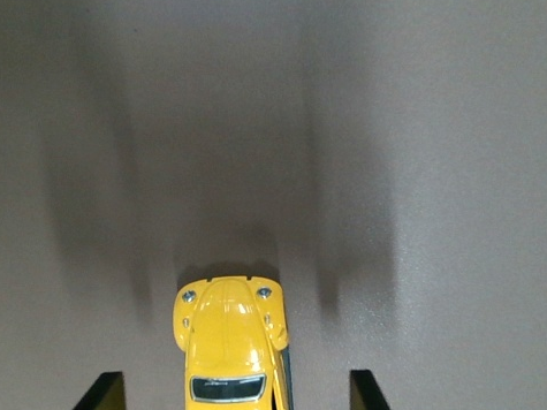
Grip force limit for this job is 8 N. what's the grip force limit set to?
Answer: 8 N
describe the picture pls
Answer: A top-down view of a shiny yellow toy car on a grey surface, between two dark gripper tips at the bottom of the frame.
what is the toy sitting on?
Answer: a plain grey surface
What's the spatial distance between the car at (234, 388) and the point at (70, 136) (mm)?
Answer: Roughly 129 mm.
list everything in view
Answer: A yellow toy car, a plain grey surface and two dark gripper fingertips at the bottom edge.
